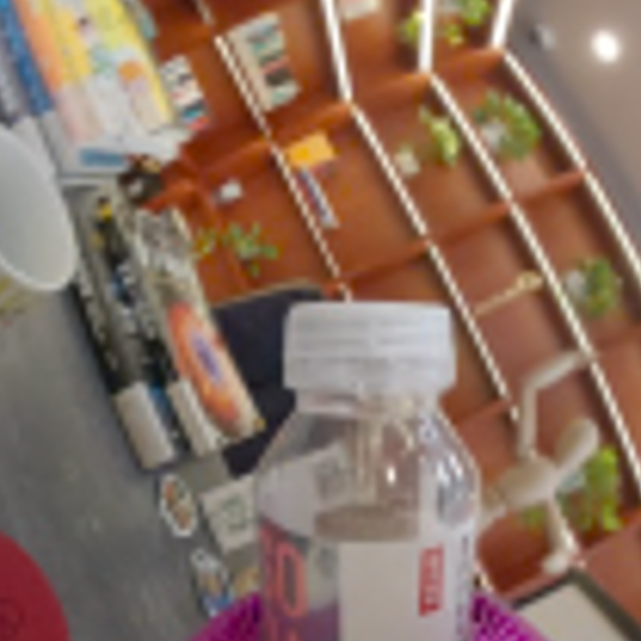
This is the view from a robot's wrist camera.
Question: Please determine how far apart the surface at (459, 58) and the surface at (52, 459) are.
Answer: 2.73 metres

Question: How far into the scene is the surface at (465, 95), counting from the camera?
Answer: 2.59 metres

Question: Can you tell how far the surface at (514, 520) is from the camera?
Answer: 2.30 metres

Question: the depth at the surface at (459, 58)?
Answer: 2.45 metres

Question: Of the surface at (280, 132) and the surface at (175, 434), is the latter farther from the camera?
Answer: No

Question: how far away is the surface at (600, 576) from the camera in this shot
Answer: 2.19 metres

Question: i need the depth for the surface at (52, 459)
Answer: 0.27 metres

